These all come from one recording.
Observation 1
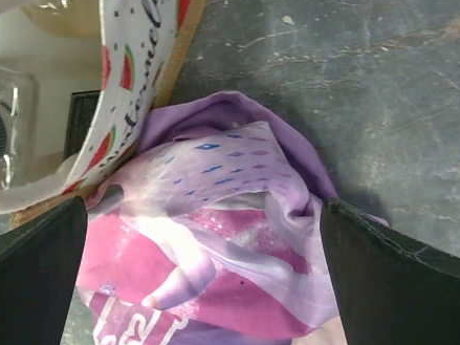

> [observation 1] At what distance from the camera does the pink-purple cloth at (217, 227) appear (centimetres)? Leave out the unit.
28.2
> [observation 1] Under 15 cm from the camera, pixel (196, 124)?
no
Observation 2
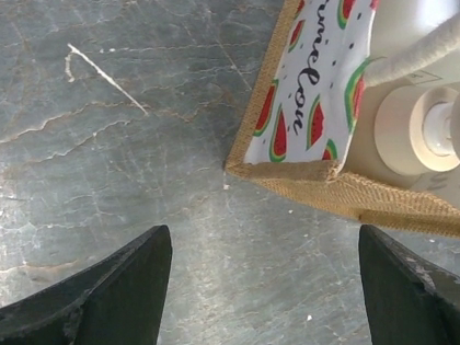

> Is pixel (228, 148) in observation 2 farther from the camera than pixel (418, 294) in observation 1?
yes
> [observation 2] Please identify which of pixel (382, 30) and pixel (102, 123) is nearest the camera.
pixel (382, 30)
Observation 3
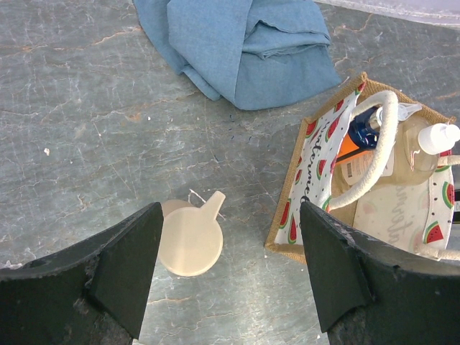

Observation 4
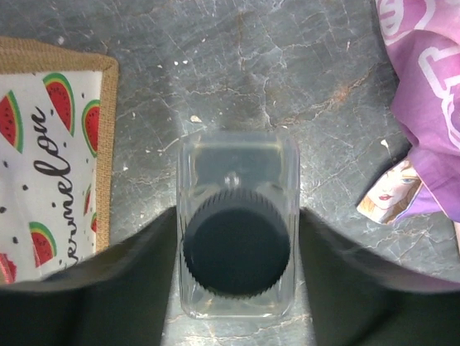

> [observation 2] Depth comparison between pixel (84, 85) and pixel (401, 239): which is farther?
pixel (401, 239)
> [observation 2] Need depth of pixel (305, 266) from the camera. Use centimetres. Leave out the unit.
36.4
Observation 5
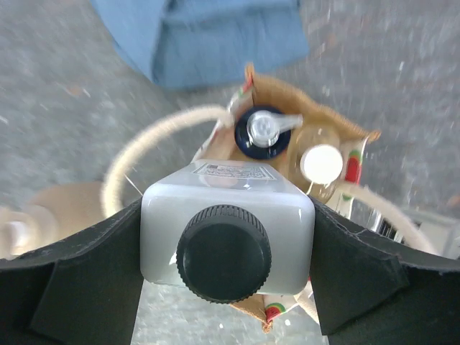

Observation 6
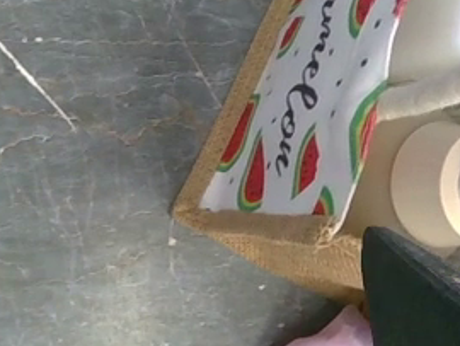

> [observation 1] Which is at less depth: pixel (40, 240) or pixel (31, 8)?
pixel (40, 240)
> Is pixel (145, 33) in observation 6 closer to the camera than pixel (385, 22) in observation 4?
no
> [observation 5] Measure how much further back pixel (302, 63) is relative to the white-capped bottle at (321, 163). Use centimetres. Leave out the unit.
17.9
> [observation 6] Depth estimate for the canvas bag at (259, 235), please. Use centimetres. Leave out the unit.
27.3
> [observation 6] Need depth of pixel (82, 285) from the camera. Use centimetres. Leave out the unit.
34.6
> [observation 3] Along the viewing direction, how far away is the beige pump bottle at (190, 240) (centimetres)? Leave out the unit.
19.8
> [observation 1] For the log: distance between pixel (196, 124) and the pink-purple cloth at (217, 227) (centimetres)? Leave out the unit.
8.4
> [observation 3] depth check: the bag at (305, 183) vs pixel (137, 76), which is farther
pixel (137, 76)
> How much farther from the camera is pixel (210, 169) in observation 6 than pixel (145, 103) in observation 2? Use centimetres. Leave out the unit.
4.8
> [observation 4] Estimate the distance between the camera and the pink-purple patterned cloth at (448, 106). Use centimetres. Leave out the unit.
20.2
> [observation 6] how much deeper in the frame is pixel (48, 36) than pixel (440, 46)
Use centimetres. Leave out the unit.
9.3
